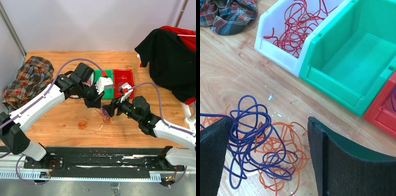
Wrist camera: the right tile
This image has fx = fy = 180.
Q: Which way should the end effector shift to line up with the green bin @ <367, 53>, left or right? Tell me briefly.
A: To grasp the green bin @ <367, 53>, the jaws have to slide right.
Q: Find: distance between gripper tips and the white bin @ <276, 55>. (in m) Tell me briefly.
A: The distance separating the white bin @ <276, 55> from the fingertips is 0.21 metres.
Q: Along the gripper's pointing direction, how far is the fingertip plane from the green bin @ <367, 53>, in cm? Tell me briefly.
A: To be level with the green bin @ <367, 53>, the gripper must still advance 20 centimetres.
